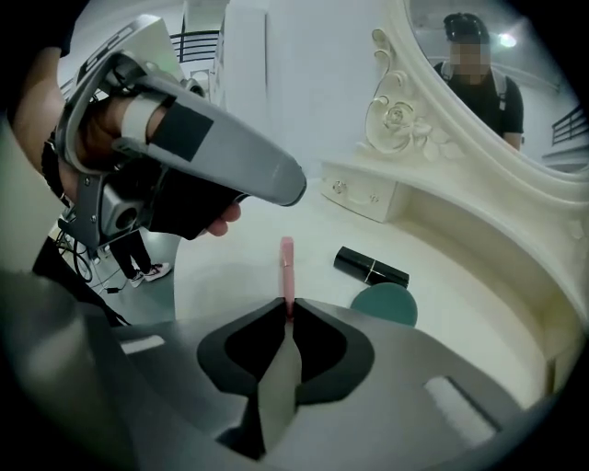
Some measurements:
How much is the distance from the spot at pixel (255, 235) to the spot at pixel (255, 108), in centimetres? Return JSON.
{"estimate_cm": 90.2}

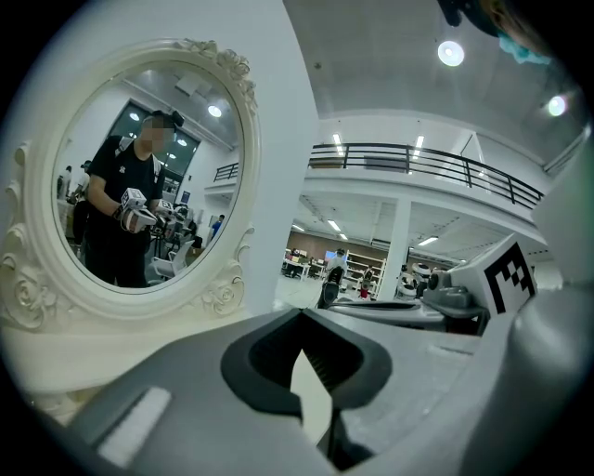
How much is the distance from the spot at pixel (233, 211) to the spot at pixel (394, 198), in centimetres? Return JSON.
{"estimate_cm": 251.8}

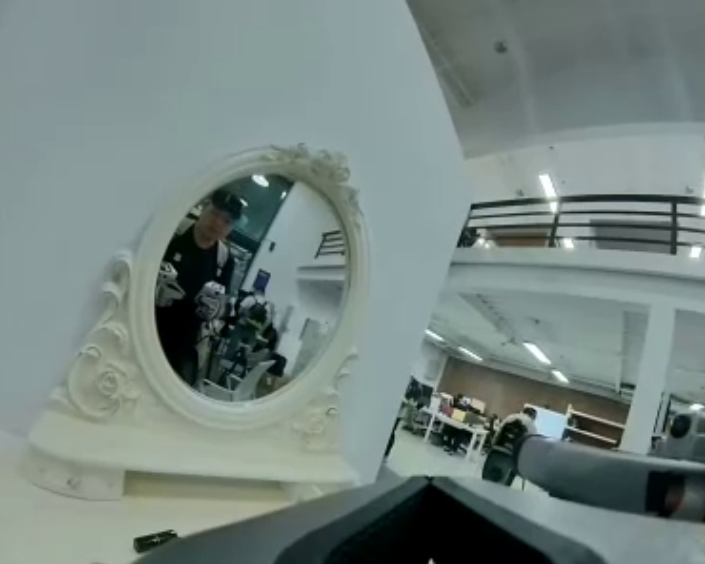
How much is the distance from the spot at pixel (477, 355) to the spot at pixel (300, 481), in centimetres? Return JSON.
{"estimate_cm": 454.0}

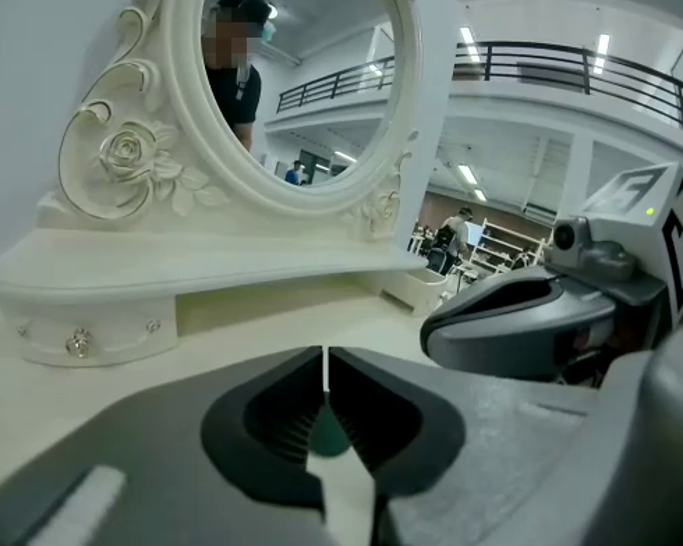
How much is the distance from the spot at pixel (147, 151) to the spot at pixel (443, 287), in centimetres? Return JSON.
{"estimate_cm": 56.8}

